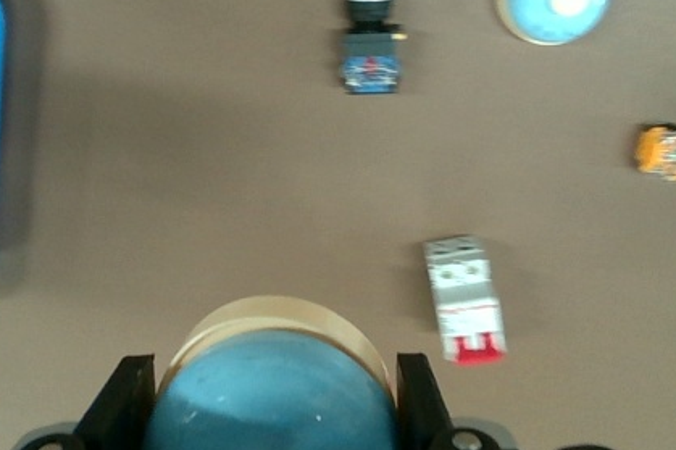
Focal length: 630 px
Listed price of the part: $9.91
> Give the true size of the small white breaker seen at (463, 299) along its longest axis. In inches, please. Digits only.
3.4
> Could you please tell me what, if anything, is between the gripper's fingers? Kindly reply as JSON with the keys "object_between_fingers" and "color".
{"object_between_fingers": "rounded dome-shaped object with a gold-coloured rim", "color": "blue"}
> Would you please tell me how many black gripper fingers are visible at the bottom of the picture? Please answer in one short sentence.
There are two black gripper fingers visible.
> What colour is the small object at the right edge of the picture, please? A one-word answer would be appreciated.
Orange
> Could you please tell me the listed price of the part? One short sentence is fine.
The listed price of the part is $9.91.
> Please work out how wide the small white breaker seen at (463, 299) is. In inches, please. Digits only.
1.6
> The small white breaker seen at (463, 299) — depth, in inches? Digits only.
16.2
